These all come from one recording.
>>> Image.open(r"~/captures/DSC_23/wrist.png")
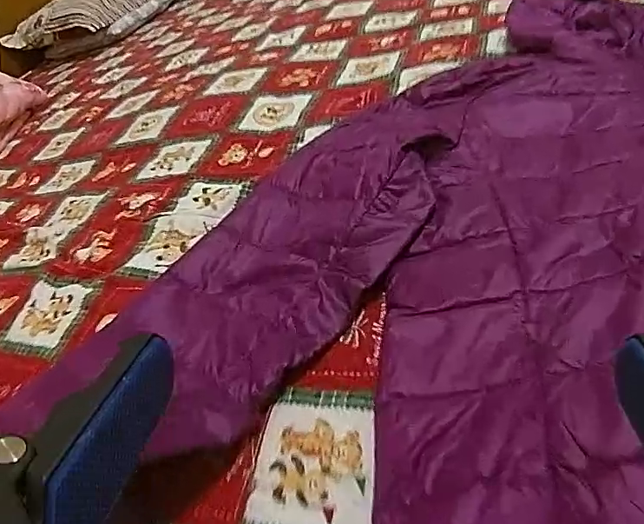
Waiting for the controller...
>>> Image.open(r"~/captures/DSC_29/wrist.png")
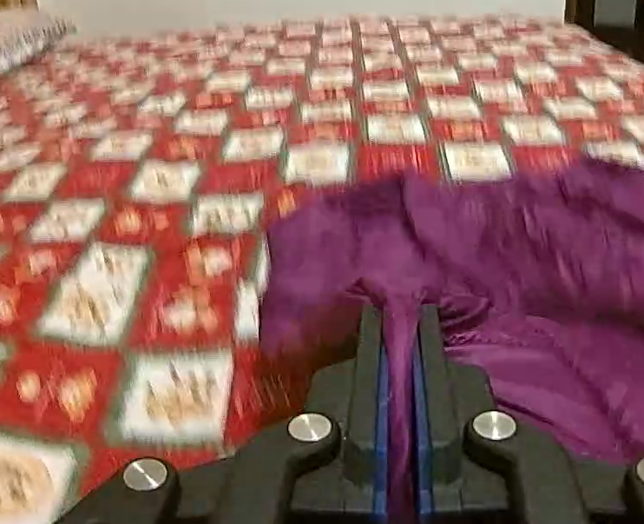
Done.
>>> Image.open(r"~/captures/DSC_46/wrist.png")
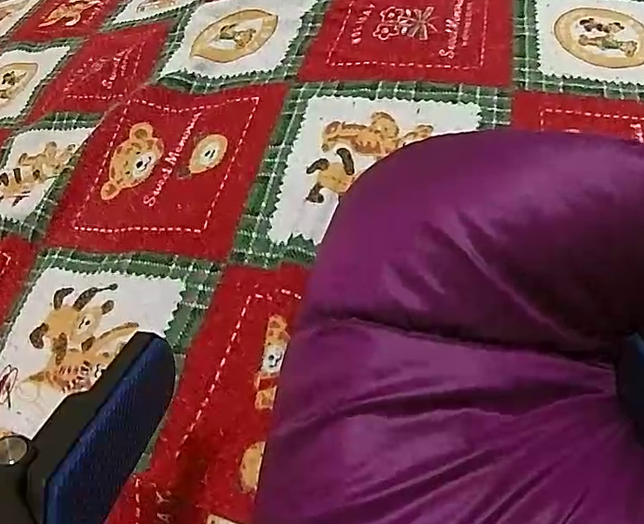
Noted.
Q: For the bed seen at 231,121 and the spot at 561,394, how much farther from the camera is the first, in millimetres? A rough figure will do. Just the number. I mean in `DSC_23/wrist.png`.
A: 401
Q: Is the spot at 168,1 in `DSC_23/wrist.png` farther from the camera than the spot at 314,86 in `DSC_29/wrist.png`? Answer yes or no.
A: yes
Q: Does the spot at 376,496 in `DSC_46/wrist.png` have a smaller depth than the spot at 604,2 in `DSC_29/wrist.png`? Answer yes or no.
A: yes
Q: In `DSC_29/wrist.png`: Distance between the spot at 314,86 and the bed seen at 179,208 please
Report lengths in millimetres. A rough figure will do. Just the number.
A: 431
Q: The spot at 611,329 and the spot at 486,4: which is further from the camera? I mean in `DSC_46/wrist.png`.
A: spot at 486,4
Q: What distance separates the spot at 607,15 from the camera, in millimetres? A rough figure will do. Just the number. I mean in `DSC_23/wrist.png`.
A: 524
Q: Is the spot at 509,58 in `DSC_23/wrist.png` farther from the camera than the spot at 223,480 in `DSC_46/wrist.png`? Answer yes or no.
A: yes
